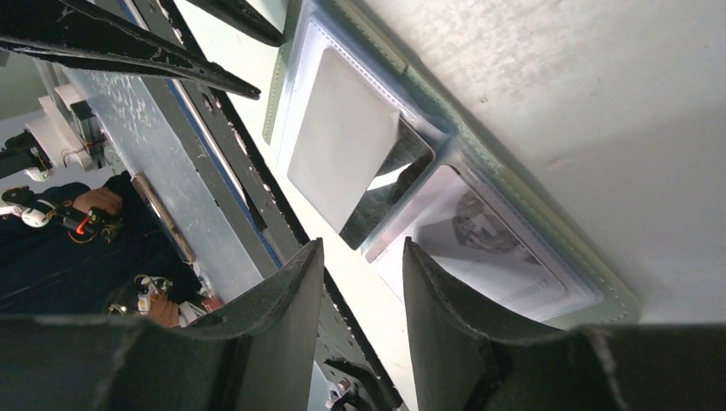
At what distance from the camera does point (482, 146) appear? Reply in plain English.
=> Looks like 11.3 cm.
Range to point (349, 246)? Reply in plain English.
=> Approximately 19.5 cm.
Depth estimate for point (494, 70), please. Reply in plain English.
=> I'd say 10.2 cm.
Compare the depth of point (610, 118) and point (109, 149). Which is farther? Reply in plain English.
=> Probably point (109, 149).
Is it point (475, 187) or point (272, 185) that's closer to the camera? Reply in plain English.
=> I'd say point (475, 187).
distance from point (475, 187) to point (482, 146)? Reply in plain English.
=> Around 1.3 cm, point to point.
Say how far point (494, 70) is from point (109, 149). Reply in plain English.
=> I'd say 90.2 cm.
